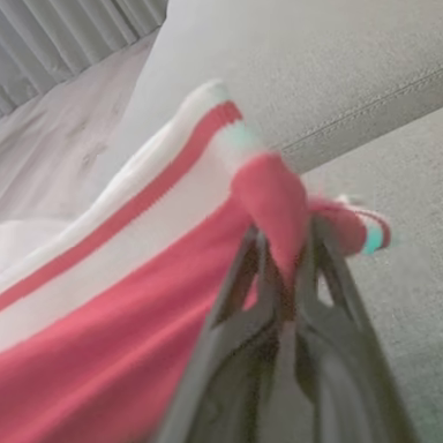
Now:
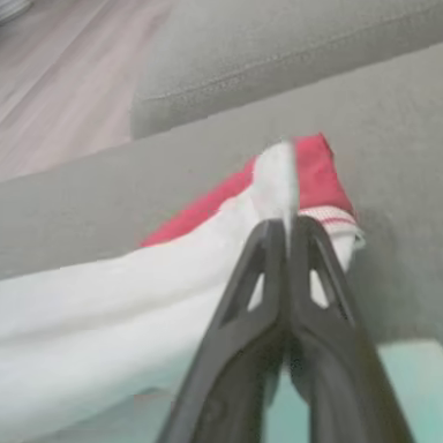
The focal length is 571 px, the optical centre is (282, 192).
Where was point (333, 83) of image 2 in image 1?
hidden
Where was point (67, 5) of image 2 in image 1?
out of view
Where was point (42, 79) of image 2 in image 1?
out of view
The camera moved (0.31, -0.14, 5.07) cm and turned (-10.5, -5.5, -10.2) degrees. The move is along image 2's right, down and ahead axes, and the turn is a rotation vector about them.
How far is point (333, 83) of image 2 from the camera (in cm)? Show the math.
In image 1: hidden, so can't triangulate
Depth ≈ 31.9 cm
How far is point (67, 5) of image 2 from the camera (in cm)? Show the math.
In image 1: out of view, so can't triangulate
Depth ≈ 278.6 cm
